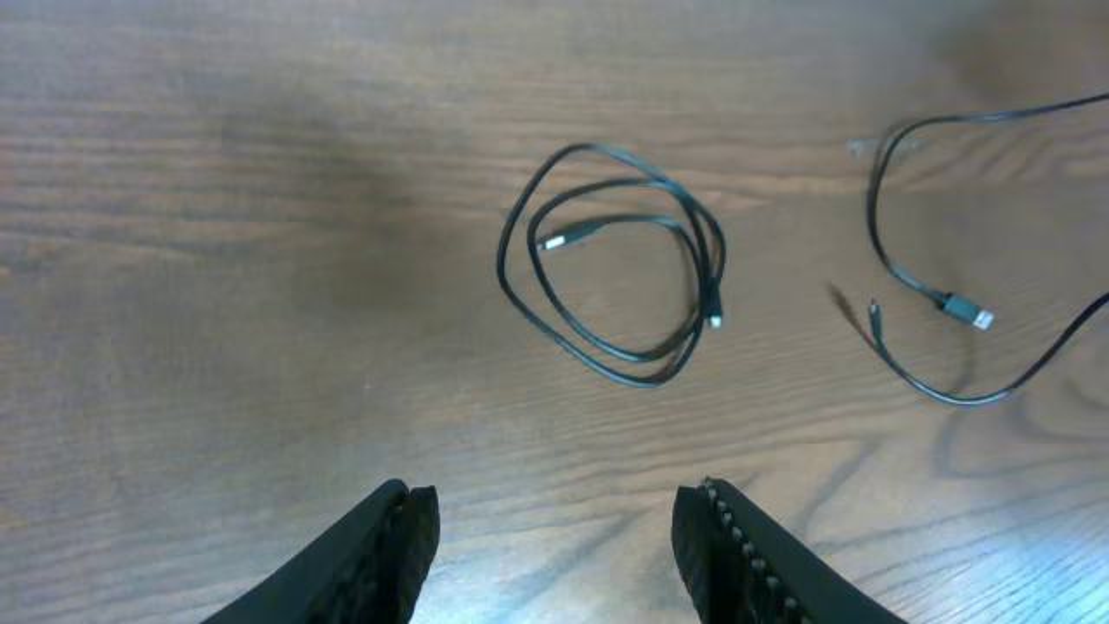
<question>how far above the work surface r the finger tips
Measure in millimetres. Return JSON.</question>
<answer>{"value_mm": 212}</answer>
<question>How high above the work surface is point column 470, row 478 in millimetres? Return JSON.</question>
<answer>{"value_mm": 0}</answer>
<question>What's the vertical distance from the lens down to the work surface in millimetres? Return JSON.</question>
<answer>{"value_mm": 309}</answer>
